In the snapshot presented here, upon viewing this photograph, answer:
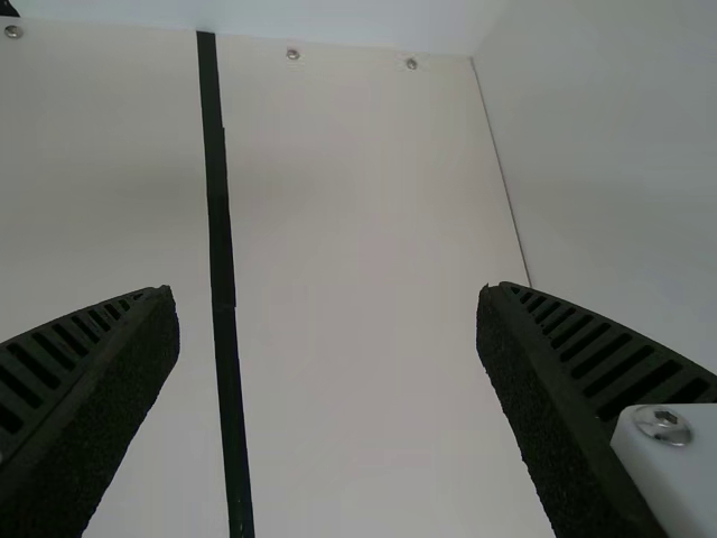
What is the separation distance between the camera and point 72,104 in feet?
1.298

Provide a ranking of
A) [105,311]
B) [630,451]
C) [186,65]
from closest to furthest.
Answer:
[630,451]
[105,311]
[186,65]

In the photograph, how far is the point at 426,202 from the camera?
465mm

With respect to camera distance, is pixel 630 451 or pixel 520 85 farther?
pixel 520 85

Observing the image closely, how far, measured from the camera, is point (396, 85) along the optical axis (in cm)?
50.1

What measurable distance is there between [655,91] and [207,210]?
1.237ft

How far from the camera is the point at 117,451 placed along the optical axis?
0.273 feet

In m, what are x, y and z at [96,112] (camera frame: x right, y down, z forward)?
(-0.240, -0.143, 0.399)

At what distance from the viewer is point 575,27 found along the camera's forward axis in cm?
39.4

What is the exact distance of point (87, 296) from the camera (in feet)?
1.152

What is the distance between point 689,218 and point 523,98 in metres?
0.219

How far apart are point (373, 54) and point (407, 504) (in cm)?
46.7

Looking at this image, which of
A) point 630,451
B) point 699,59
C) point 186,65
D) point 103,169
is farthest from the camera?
point 186,65

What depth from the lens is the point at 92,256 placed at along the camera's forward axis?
0.361 m

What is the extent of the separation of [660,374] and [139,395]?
0.101 meters

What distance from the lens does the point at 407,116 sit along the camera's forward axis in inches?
19.39

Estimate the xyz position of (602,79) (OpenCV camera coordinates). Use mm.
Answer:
(207, -162, 372)

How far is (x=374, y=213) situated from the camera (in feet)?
1.456

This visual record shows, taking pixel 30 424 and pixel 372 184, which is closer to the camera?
pixel 30 424

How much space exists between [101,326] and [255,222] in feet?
1.055

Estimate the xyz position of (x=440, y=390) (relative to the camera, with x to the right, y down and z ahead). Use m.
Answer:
(0.075, 0.113, 0.406)

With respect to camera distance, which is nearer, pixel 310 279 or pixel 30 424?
pixel 30 424

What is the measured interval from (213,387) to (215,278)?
0.092 metres
